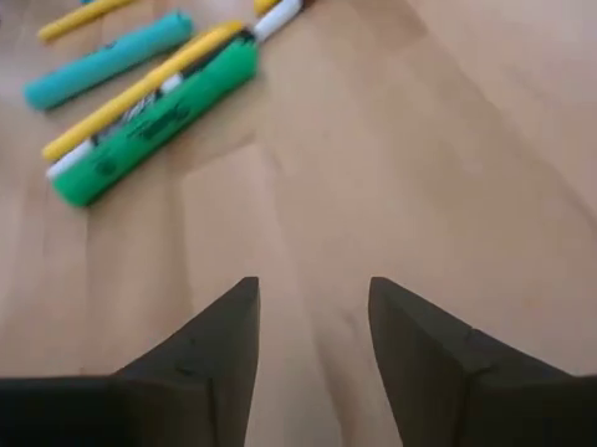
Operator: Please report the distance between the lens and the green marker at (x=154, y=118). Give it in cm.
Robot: 19.7
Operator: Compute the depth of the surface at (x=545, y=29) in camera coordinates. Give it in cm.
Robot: 17.0
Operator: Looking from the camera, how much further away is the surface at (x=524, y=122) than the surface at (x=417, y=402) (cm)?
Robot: 7.1
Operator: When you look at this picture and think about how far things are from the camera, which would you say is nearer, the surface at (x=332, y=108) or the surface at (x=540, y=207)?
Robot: surface at (x=540, y=207)
